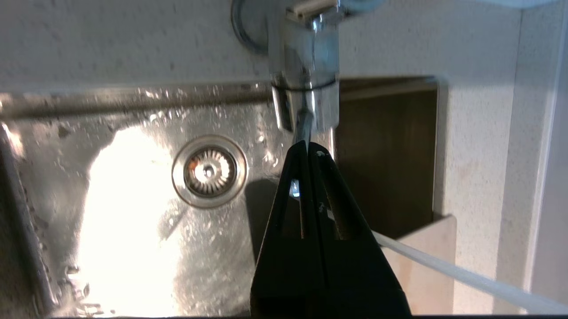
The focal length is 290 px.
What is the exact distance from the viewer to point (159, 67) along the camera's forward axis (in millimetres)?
206

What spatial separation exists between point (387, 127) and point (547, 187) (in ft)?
0.776

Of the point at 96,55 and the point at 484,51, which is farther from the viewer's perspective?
the point at 484,51

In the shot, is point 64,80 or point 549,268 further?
point 549,268

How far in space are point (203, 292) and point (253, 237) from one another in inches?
4.76

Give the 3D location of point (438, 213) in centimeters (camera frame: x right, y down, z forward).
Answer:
(21.2, 6.9, 39.7)

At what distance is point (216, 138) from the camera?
455mm

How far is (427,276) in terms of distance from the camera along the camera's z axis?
0.402m

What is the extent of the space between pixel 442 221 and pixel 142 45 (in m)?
0.402

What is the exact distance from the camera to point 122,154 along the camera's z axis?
0.412 m

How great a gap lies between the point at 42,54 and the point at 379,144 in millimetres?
383

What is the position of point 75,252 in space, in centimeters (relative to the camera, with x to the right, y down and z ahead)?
(-30.5, 12.9, 41.4)

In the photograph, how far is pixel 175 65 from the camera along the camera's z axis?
21.0 cm

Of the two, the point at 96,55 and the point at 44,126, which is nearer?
the point at 96,55

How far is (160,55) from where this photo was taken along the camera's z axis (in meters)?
0.205

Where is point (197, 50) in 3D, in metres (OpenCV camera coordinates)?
(-0.066, -0.085, 0.215)

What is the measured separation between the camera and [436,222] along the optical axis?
390 millimetres

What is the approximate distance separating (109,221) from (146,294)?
131mm

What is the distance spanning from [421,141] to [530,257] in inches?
10.11

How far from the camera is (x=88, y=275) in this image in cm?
42.6

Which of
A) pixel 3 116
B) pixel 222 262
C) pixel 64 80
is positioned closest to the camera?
pixel 64 80

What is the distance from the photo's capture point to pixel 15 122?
0.360m

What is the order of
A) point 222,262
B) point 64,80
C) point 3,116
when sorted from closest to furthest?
point 64,80 → point 3,116 → point 222,262
